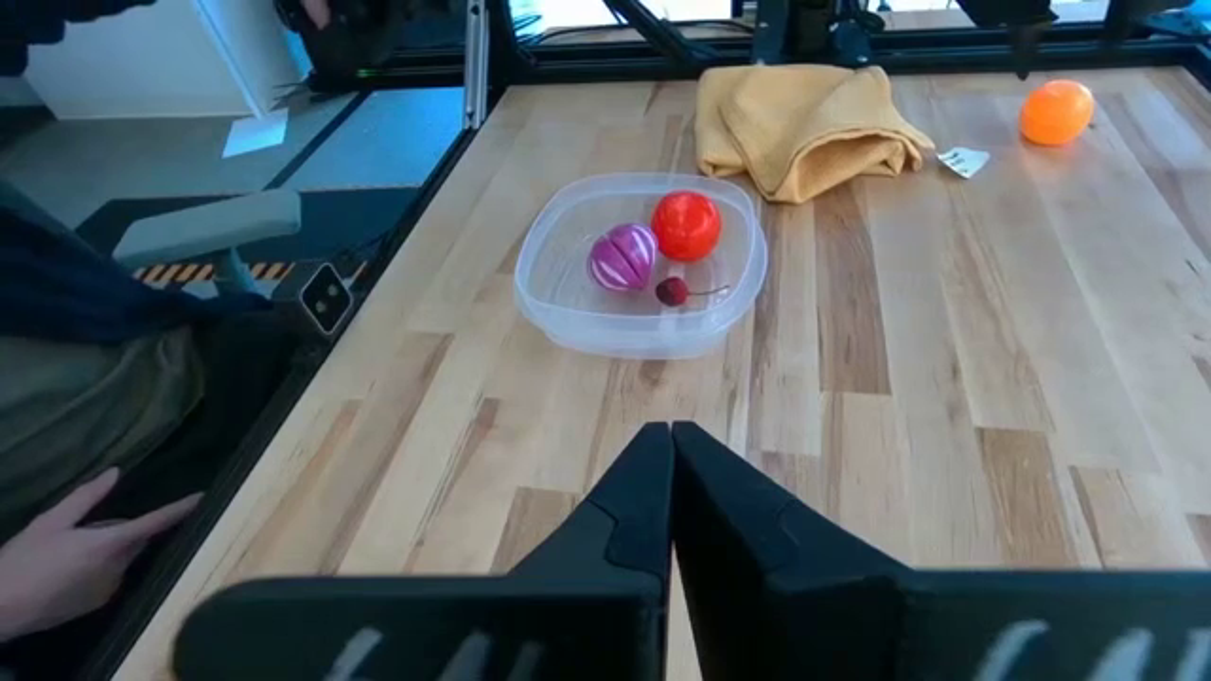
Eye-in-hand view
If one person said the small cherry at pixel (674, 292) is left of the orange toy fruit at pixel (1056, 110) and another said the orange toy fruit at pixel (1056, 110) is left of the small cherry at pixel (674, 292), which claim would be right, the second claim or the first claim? The first claim
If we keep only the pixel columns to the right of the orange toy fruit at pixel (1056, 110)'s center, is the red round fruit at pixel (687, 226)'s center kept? No
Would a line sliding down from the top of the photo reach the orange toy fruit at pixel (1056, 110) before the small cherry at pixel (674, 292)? Yes
